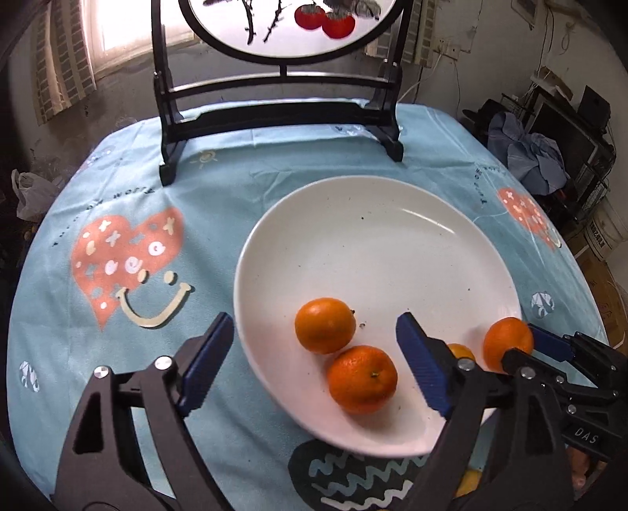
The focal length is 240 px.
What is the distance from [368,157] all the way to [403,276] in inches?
8.12

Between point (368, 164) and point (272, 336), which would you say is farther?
point (368, 164)

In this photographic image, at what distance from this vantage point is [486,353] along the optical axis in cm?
14.6

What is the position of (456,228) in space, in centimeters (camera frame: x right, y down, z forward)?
(15.9, -2.3, 23.5)

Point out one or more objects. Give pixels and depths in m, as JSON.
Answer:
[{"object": "white plate", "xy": [377, 236], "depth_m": 0.238}, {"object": "black stand", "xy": [275, 114], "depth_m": 0.314}]

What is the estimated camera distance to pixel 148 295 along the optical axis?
6.92 inches

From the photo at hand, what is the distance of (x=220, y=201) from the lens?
24.6 cm

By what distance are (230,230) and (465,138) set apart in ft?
1.714

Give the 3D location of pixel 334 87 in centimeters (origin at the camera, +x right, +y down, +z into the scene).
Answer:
(8.2, -65.5, 82.0)

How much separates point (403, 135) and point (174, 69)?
33.42 inches

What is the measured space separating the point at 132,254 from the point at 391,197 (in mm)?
283

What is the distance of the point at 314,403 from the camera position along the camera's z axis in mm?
127

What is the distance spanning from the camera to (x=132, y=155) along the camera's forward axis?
310 millimetres

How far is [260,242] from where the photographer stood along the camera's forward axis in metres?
0.187

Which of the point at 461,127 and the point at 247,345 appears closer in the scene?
the point at 247,345

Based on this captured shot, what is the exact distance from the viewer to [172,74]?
60.6 cm

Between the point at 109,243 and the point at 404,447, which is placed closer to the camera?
the point at 404,447

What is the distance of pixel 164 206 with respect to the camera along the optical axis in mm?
234
